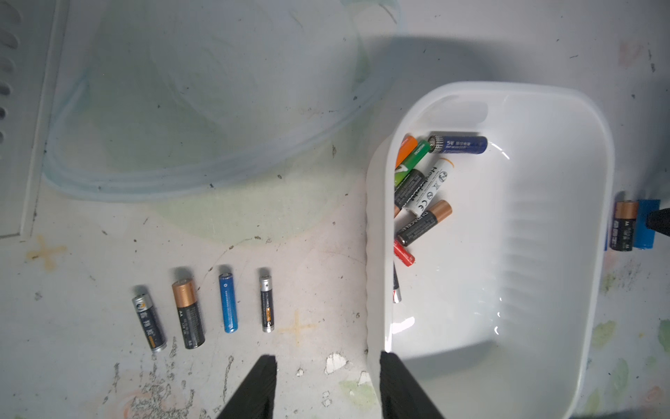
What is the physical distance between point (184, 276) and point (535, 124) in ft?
0.93

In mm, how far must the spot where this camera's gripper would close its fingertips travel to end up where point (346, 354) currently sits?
135

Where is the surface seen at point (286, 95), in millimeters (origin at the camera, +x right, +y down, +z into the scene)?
(-32, -86, 174)

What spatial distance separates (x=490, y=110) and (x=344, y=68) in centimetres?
10.8

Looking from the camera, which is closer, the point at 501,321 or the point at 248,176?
the point at 248,176

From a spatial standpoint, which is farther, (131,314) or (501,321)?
(501,321)

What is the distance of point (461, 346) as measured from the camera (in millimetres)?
230

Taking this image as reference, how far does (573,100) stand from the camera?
0.464 ft

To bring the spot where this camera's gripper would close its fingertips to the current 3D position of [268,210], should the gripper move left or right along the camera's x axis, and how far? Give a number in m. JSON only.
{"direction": "left", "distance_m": 0.048}

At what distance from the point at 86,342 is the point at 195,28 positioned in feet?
0.74

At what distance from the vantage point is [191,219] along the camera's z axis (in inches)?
6.91

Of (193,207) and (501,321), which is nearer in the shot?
(193,207)

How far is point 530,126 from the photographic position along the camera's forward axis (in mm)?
176

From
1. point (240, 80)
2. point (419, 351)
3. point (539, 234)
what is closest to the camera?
point (240, 80)

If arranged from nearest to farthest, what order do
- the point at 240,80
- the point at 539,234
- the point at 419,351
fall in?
the point at 240,80, the point at 539,234, the point at 419,351

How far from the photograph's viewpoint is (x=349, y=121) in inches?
7.26

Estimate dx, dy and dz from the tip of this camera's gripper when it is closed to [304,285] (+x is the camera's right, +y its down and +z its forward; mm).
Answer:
(-21, 2, 102)

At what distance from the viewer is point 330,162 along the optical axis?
0.613ft

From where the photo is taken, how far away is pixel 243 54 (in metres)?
0.17

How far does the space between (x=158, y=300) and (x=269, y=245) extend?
3.61 inches

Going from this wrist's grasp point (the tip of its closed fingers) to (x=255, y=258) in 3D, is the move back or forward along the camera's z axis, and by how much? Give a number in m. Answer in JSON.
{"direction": "forward", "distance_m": 0.093}

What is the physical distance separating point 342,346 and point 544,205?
20.0 centimetres

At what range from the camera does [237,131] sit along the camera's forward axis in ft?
0.56

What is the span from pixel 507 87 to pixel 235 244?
8.01 inches

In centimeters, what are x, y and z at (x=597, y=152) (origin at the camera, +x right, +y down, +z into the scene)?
(17.5, -4.1, 15.3)

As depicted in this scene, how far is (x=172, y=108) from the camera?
0.535 feet

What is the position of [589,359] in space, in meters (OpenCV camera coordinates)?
(0.301, 0.150, 0.269)
